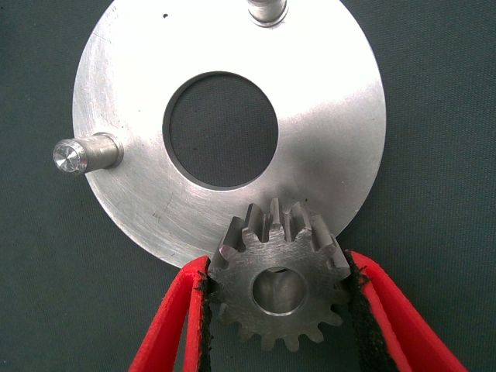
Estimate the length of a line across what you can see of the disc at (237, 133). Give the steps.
Actual size ≈ 13.3 cm
Opposite edges: (74, 133), (384, 133)
Size in the image = 384 - 74 = 310 px
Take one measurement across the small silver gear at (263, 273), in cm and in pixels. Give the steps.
Actual size ≈ 3.7 cm
Opposite edges: (209, 269), (342, 280)
Size in the image = √((342 - 209)² + (280 - 269)²) = 133 px
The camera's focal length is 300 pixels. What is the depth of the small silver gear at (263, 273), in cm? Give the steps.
Distance from the camera = focal length · actual size / size in the image = 300 · 3.7 / 133 = 8.3 cm
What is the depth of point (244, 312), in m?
0.087
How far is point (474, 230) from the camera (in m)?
0.130
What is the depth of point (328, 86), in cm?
11.6
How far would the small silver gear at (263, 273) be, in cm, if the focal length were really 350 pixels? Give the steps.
Distance from the camera = focal length · actual size / size in the image = 350 · 3.7 / 133 = 9.7 cm
